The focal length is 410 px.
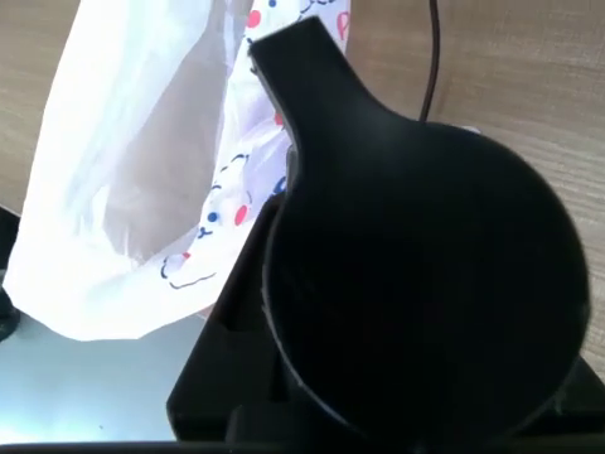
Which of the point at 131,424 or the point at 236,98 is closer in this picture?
the point at 236,98

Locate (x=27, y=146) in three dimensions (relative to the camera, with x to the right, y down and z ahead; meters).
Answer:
(-0.338, -0.098, 0.509)

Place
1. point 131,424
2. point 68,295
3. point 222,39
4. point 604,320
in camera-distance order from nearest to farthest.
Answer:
point 604,320 → point 68,295 → point 222,39 → point 131,424

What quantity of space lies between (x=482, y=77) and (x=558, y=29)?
0.175 ft

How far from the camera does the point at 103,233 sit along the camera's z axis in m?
0.364

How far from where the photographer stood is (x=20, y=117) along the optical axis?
528 millimetres

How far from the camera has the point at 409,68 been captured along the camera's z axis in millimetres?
285

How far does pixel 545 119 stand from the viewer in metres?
0.244

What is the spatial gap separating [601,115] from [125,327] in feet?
1.042

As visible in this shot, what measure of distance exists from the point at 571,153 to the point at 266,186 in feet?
0.609

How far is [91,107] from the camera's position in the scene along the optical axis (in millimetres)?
290

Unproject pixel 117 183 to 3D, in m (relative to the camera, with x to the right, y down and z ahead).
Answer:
(-0.162, -0.039, 0.363)

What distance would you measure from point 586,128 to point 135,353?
1.380 m

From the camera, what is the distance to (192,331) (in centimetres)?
123.8

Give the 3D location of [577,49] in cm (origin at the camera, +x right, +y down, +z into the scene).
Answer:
(17.1, -11.0, 24.3)

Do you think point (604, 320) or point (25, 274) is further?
point (25, 274)

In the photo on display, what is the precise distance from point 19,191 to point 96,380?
1.096 metres

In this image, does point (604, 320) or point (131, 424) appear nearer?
point (604, 320)

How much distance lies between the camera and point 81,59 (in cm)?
27.5

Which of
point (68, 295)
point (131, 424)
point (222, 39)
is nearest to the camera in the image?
point (68, 295)

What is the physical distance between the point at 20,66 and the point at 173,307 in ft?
1.639

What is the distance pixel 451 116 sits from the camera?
0.272 meters

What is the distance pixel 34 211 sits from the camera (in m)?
0.291
